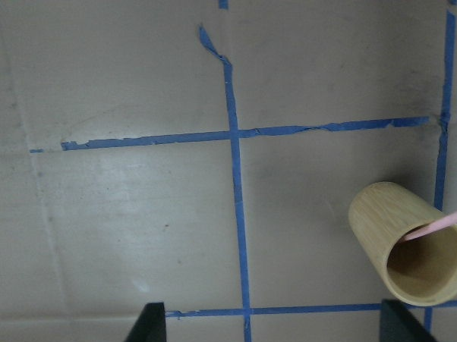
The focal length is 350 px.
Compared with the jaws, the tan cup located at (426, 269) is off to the right.
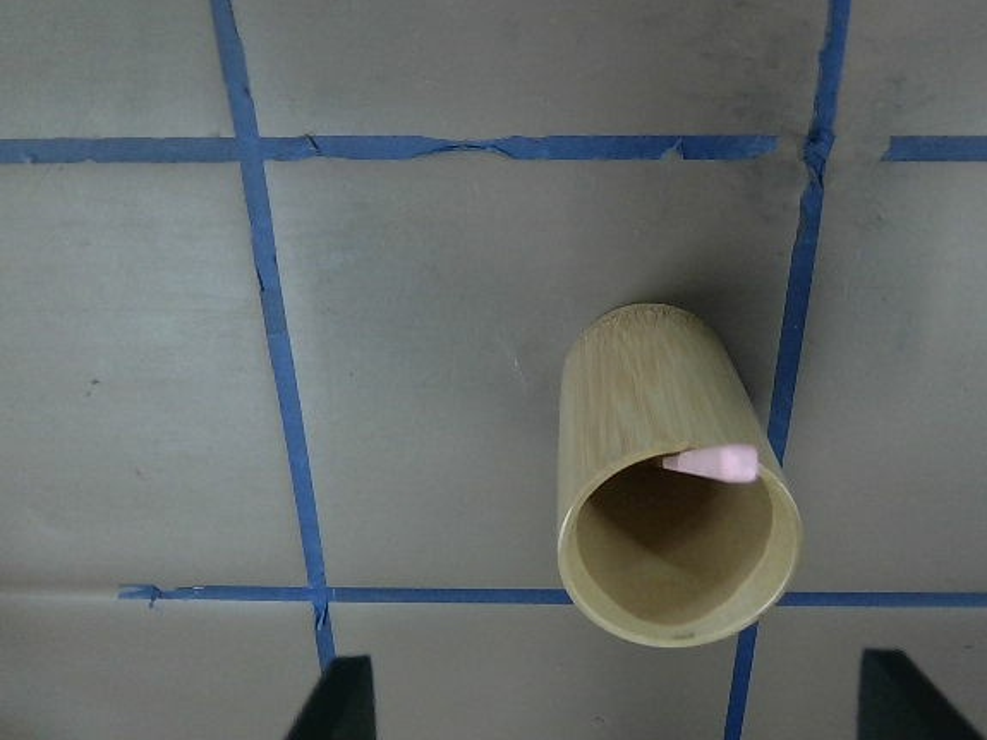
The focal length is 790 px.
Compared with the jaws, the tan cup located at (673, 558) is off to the right.
